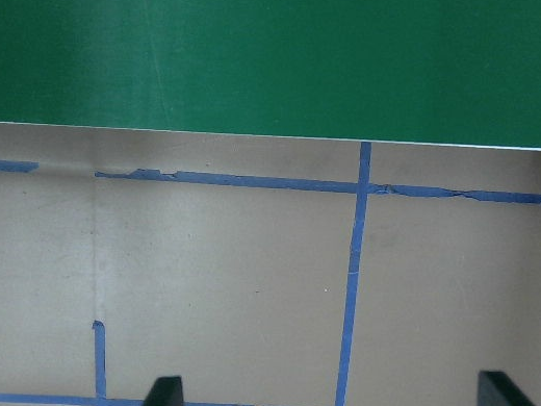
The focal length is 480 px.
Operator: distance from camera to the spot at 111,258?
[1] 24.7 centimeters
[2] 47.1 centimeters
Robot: 2
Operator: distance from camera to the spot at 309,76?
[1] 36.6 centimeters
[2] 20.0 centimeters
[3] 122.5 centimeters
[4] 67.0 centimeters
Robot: 1
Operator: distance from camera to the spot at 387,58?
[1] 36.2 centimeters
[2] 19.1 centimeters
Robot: 1
